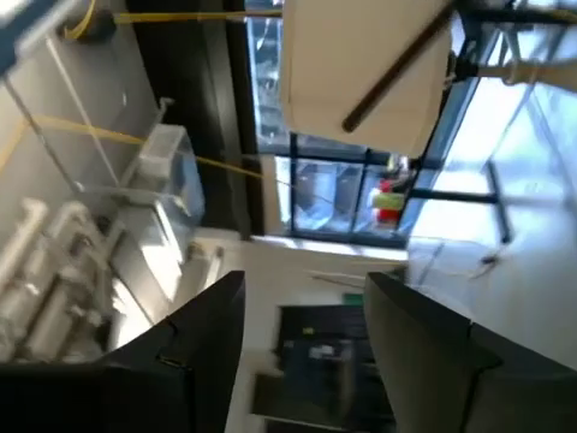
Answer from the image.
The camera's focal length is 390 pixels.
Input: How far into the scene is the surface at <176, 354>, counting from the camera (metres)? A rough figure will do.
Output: 0.06 m
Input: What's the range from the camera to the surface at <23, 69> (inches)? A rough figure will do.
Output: 89 in
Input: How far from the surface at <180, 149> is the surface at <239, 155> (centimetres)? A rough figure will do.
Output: 85 cm
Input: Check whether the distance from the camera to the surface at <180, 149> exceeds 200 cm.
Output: yes
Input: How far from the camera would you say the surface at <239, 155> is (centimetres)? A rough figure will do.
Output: 435 cm
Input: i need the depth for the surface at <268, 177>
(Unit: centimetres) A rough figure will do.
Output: 476 cm
